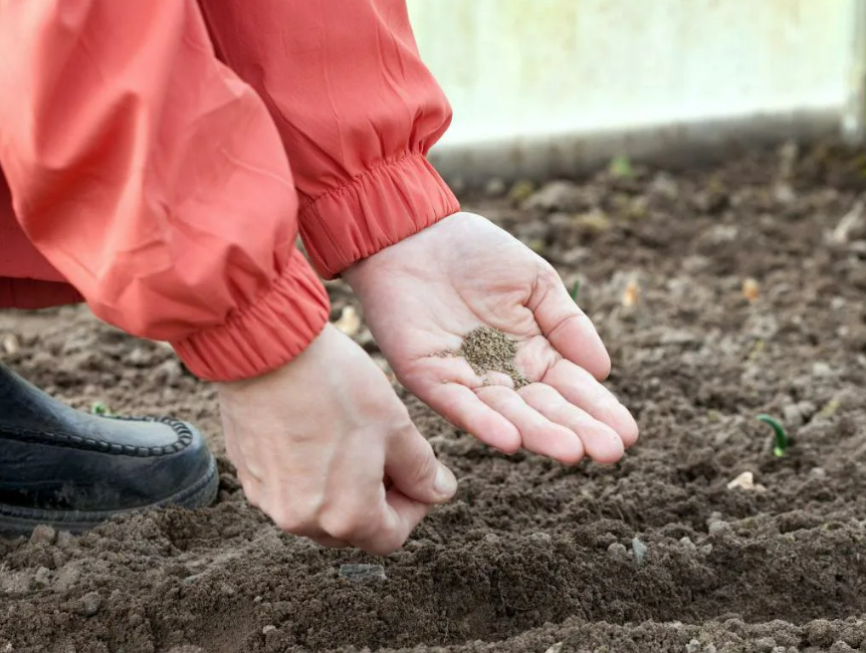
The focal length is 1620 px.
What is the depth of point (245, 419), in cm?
81.5
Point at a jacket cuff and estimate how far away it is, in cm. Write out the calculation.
Location: (374, 212)
Opposite edges: (305, 248), (442, 180)
Size in pixels = √((442 − 305)² + (248 − 180)²) = 153 px
Actual size ≈ 8.8 cm
Distance from the camera = focal length × actual size ÷ size in pixels = 1620 × 8.8 ÷ 153 = 93.2 cm
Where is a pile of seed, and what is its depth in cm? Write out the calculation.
Location: (491, 353)
Opposite edges: (463, 338), (530, 381)
Size in pixels = √((530 − 463)² + (381 − 338)²) = 80 px
Actual size ≈ 4.6 cm
Distance from the camera = focal length × actual size ÷ size in pixels = 1620 × 4.6 ÷ 80 = 93.1 cm
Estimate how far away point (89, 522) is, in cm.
100.2
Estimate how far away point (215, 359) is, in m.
0.79
